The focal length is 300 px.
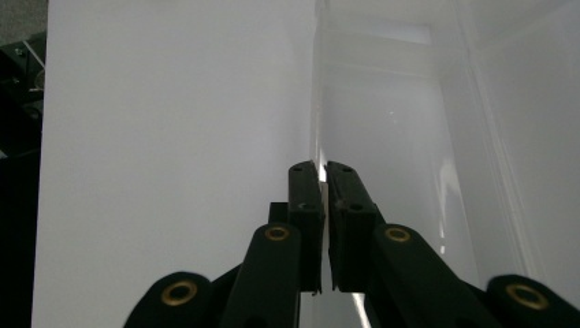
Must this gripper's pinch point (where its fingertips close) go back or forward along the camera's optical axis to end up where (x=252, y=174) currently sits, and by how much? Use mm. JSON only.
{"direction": "forward", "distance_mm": 26}

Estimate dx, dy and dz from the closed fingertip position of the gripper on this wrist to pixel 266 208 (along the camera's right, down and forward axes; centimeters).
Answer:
(-1.9, 1.1, 1.9)

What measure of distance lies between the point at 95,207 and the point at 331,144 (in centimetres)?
11.4

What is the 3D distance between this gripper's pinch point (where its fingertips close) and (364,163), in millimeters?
38

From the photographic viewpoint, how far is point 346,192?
8.5 cm

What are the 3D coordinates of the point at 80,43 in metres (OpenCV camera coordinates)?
(-0.128, -0.075, 0.180)

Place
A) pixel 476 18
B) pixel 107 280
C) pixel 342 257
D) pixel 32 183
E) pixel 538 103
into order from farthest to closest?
pixel 32 183, pixel 476 18, pixel 538 103, pixel 107 280, pixel 342 257

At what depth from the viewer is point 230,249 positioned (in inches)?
4.89

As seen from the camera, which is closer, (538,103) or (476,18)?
(538,103)

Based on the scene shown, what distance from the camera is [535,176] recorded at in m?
0.13

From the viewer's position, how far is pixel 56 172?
0.14 metres

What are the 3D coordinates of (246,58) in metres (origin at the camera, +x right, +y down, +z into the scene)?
(-0.024, -0.061, 0.169)

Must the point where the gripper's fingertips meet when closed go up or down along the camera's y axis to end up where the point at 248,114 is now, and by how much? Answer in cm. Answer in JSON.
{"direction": "up", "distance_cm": 3.4}

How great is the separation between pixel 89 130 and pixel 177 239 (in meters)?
0.08

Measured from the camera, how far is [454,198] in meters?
0.13

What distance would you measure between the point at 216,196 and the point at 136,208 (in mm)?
37

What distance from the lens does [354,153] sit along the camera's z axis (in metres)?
0.14

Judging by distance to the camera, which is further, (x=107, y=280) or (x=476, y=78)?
(x=476, y=78)

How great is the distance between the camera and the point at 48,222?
133mm

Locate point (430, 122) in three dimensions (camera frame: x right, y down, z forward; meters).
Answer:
(0.070, -0.021, 0.146)

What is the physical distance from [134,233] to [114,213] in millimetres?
14

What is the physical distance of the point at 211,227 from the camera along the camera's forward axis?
12.8 centimetres

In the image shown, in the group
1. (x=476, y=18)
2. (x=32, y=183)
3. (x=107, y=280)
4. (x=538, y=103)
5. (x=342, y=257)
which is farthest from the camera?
(x=32, y=183)

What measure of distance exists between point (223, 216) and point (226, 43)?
105 millimetres

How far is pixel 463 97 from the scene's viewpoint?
0.494ft

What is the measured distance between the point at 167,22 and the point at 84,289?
15.5 cm

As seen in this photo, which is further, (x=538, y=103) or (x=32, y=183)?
(x=32, y=183)
